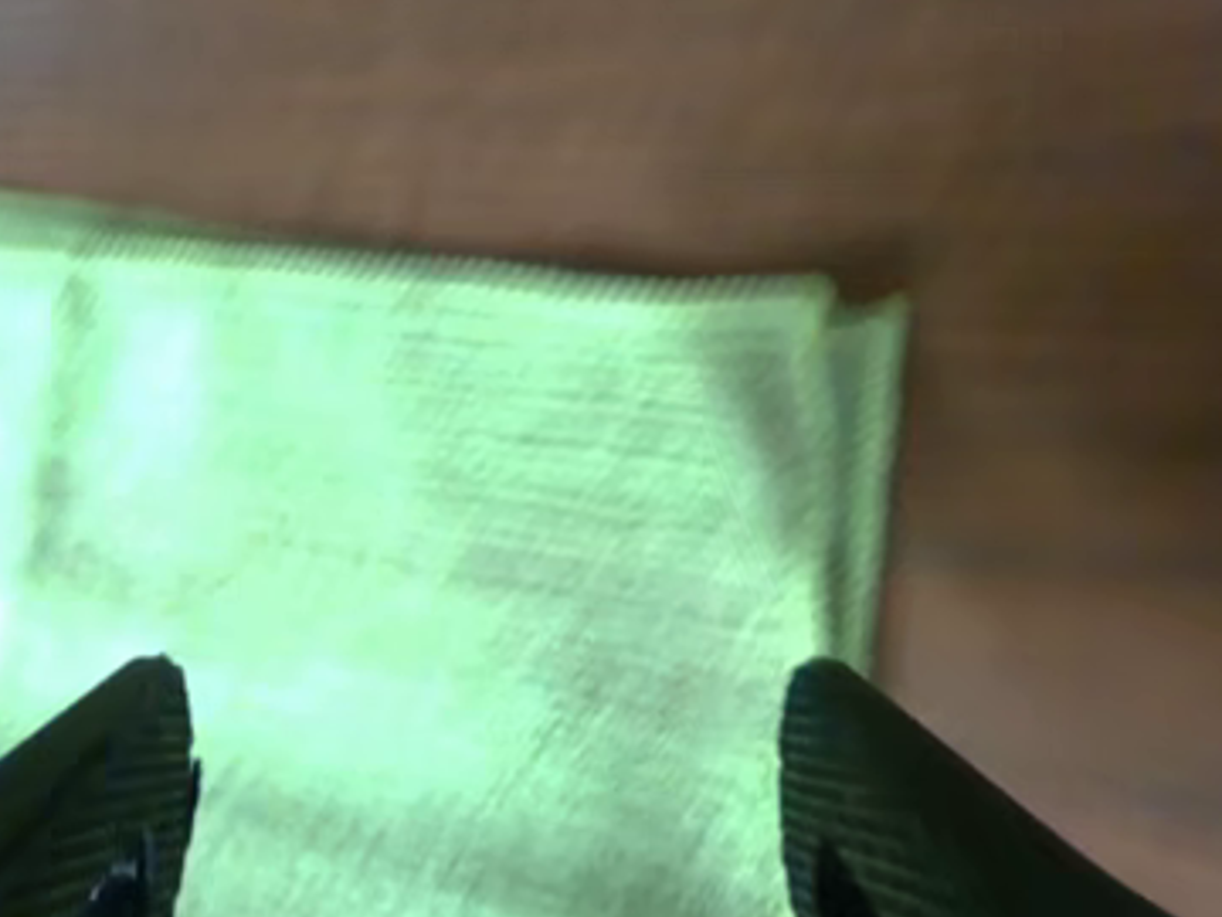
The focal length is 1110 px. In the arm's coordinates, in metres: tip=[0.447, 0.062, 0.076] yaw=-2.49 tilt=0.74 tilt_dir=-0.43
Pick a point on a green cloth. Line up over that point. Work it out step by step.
Green cloth: at (5, 443)
Spot straight below the gripper: (677, 676)
Offset right in the picture ≈ -0.139 m
Offset up in the picture ≈ 0.040 m
Picture right, in the arm's axes = (cos(yaw), sin(yaw)) = (cos(-2.49), sin(-2.49)) = (-0.795, -0.606)
Picture up, in the arm's axes = (-sin(yaw), cos(yaw)) = (0.606, -0.795)
Move = offset right * picture right + offset up * picture up = -0.139 * (-0.795, -0.606) + 0.040 * (0.606, -0.795) = (0.135, 0.052) m
Target = tip + move = (0.447, 0.062) + (0.135, 0.052) = (0.582, 0.114) m
Distance to move = sqrt(0.135^2 + 0.052^2) = 0.145 m
Lined up to begin with (within 0.02 m)? 0.145 >= 0.02, so no
